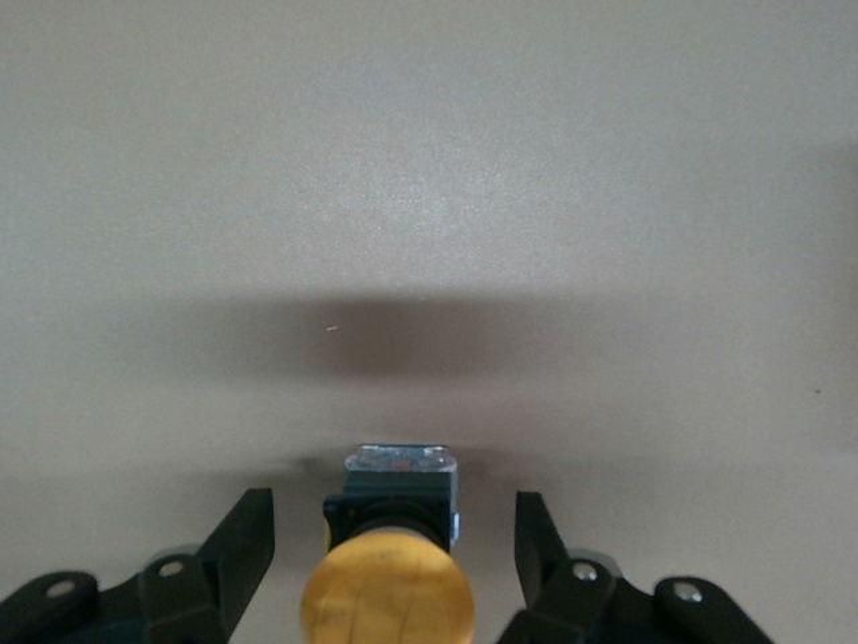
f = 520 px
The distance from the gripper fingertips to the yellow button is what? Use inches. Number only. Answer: 2.0
